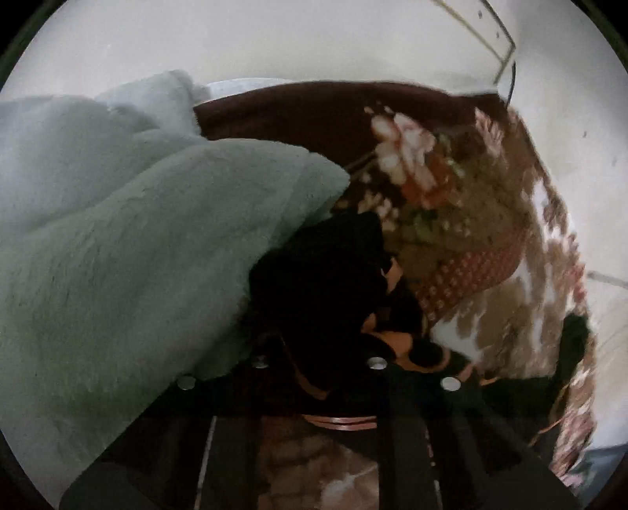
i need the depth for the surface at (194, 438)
0.05 metres

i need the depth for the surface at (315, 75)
0.18 metres

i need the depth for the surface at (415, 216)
0.19 metres

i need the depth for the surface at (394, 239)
0.18 metres

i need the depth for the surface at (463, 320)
0.20 metres

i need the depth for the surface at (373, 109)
0.20 metres

